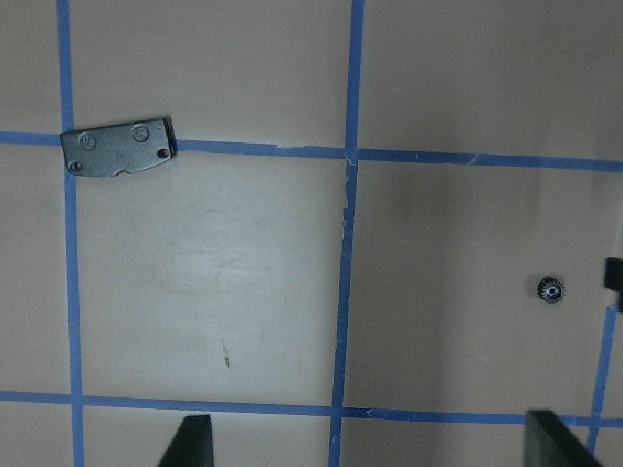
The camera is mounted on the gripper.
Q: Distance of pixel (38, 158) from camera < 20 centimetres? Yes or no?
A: No
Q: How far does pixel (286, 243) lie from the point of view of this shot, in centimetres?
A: Around 45.0 centimetres.
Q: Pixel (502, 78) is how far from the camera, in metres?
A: Maybe 0.421 metres.
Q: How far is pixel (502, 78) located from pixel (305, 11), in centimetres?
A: Best guess: 17.1 centimetres.
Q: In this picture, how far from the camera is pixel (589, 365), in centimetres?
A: Roughly 46.2 centimetres from the viewpoint.
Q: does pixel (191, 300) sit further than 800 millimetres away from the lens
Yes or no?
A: No
